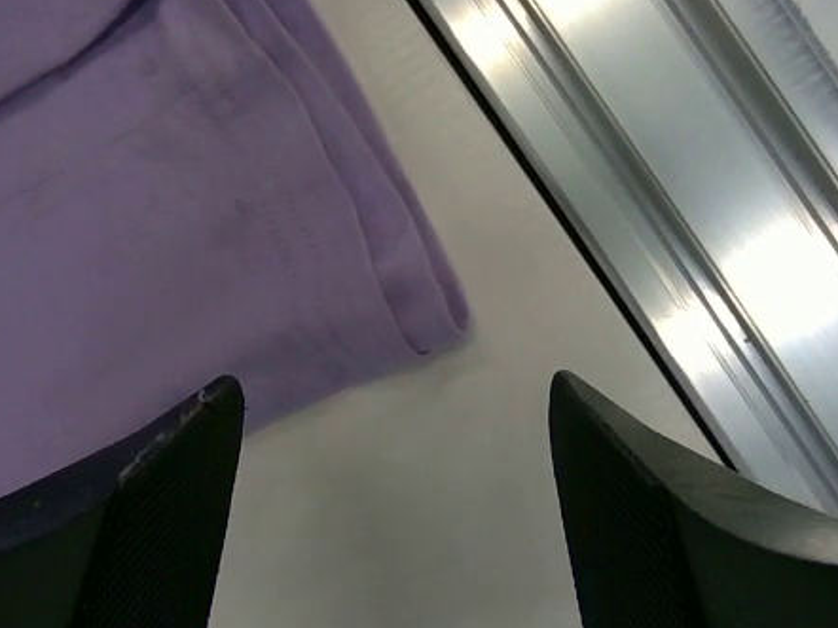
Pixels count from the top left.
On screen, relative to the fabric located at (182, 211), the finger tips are lower.
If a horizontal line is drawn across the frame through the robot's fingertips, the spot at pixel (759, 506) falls below it.
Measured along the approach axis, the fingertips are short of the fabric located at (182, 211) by 0.054 metres.
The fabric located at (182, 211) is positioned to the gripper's left.
